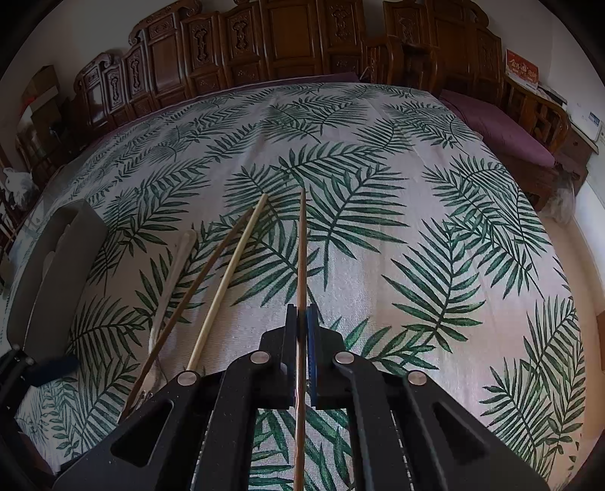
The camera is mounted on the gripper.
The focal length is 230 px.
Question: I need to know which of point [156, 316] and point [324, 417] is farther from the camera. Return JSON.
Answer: {"answer": "point [156, 316]"}

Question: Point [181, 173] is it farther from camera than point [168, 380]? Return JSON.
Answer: {"answer": true}

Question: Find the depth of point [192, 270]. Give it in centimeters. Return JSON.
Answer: {"answer_cm": 16.7}

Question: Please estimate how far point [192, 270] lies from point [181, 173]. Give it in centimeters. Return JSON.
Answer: {"answer_cm": 15.8}

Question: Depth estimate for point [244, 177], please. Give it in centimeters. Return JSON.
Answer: {"answer_cm": 22.6}

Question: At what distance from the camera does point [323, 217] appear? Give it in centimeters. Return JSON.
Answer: {"answer_cm": 18.5}

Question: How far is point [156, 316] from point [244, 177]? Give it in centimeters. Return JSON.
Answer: {"answer_cm": 15.7}

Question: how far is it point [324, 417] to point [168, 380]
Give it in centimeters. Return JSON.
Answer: {"answer_cm": 10.2}

